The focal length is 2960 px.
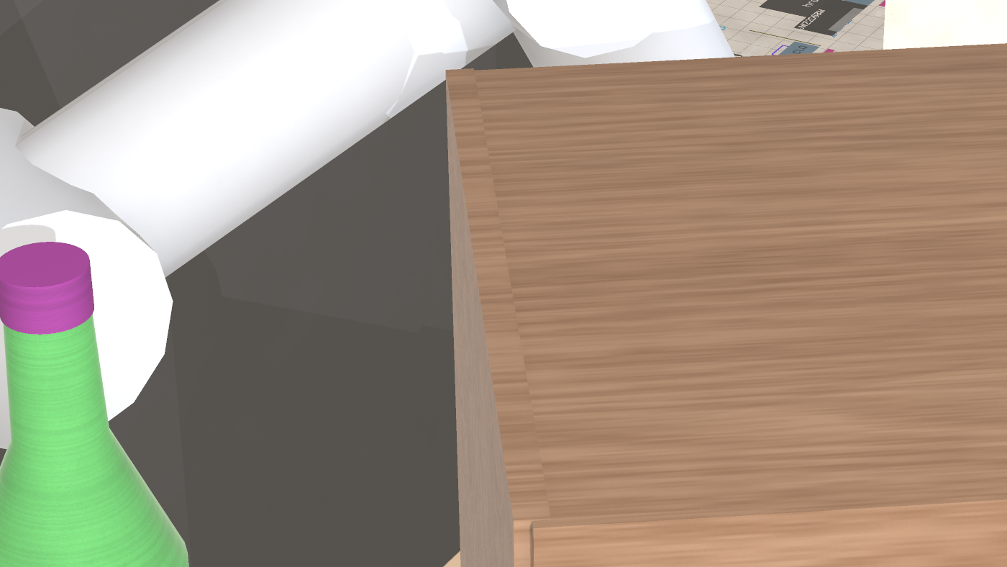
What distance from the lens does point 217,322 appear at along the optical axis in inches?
59.30

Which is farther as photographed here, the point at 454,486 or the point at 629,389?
the point at 454,486

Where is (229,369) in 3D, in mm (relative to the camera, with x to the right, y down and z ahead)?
(-142, 44, 1526)

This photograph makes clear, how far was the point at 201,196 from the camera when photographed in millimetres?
1044

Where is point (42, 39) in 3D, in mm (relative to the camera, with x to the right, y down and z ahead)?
(-206, -109, 1325)

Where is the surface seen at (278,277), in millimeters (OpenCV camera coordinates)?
(-118, -3, 1547)

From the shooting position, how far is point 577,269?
891 millimetres

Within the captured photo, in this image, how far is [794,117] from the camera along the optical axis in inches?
38.56

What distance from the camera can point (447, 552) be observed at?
5.877 feet

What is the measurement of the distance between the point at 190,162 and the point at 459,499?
16.2cm

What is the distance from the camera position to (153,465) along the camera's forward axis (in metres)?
1.486

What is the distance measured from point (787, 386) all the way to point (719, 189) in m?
0.122

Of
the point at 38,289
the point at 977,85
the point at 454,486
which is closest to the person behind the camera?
the point at 38,289

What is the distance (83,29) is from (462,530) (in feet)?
1.255

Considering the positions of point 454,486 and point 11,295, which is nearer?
point 11,295

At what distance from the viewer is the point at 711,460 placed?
0.796 m

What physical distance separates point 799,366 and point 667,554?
0.088 metres

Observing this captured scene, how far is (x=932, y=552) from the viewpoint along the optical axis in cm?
78.3

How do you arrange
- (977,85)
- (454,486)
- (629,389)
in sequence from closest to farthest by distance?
(629,389) → (977,85) → (454,486)

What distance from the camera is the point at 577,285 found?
882mm

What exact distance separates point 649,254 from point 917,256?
81mm

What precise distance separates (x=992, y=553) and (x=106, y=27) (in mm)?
685

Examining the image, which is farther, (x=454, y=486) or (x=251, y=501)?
(x=454, y=486)
